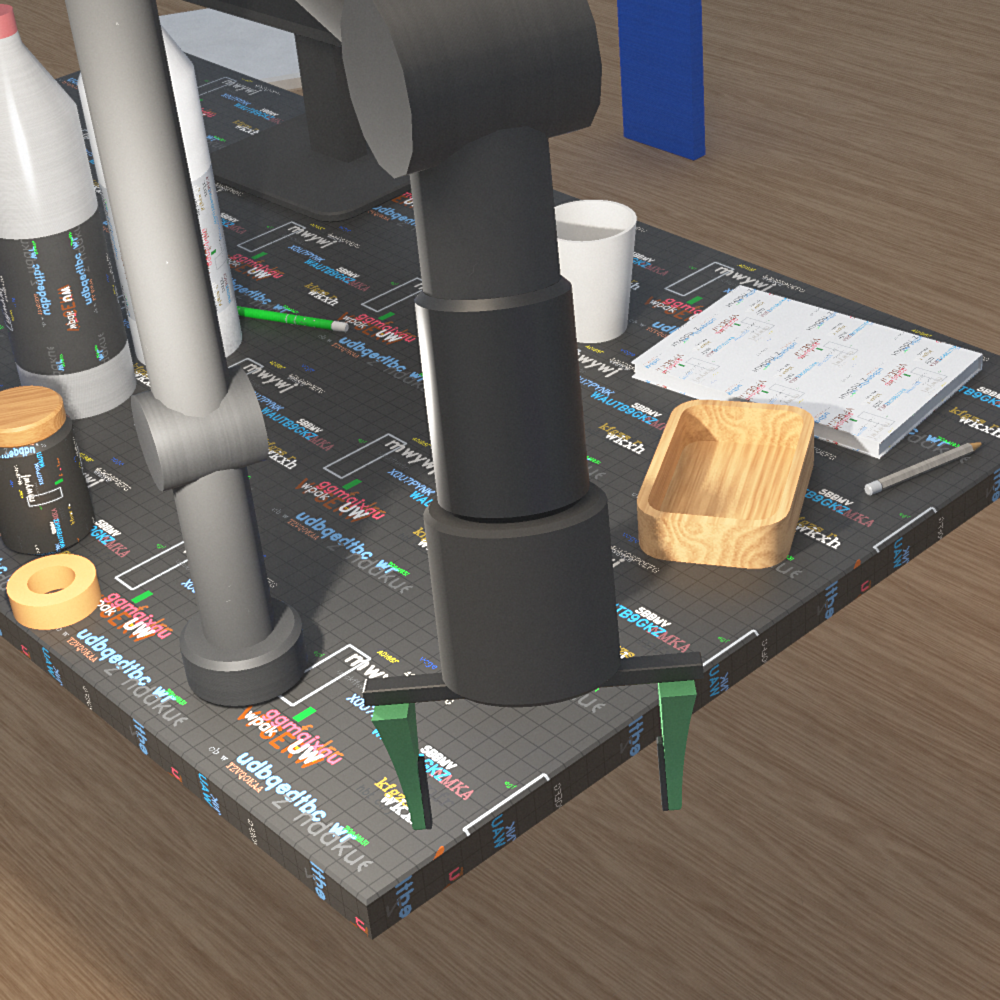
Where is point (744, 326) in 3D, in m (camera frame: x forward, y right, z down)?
(1.478, 0.191, -0.135)

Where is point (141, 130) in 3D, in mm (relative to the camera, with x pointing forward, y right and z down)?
(973, -184, -190)

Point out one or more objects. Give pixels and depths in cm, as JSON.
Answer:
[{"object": "jar", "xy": [40, 474], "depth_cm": 127.6}, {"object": "book", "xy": [811, 367], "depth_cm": 141.7}]

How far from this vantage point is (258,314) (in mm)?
1581

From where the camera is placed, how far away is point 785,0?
4.624m

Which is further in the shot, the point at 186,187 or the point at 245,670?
the point at 245,670

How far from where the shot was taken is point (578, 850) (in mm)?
2246

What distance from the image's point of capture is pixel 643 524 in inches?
49.10

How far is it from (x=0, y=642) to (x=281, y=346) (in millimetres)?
1306

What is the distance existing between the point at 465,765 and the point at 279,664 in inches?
5.37

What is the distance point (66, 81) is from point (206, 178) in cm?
71.8

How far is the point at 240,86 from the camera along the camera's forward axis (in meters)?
2.042

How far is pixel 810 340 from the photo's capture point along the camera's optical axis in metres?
1.451

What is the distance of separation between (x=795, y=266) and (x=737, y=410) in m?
2.169

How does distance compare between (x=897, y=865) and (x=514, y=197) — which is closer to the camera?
(x=514, y=197)

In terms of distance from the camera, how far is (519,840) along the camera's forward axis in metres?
2.269

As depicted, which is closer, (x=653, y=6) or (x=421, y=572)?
(x=421, y=572)

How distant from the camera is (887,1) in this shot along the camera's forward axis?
4.558 m
